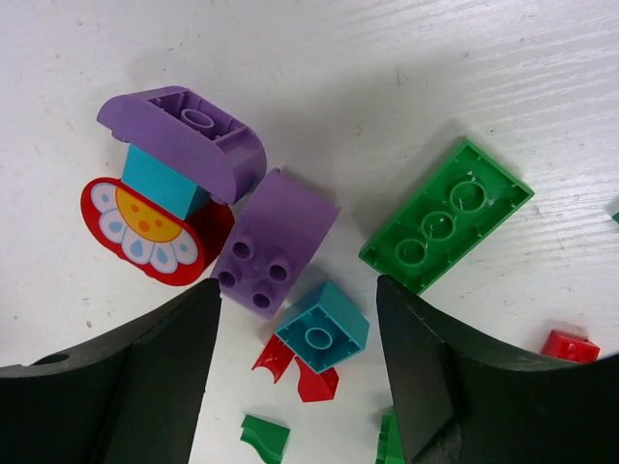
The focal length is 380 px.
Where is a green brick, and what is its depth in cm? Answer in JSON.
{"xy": [471, 193], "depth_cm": 14.2}
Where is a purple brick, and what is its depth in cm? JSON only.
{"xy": [284, 221], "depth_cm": 14.2}
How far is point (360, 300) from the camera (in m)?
0.190
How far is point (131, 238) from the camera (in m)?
0.171
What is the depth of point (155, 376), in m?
0.087
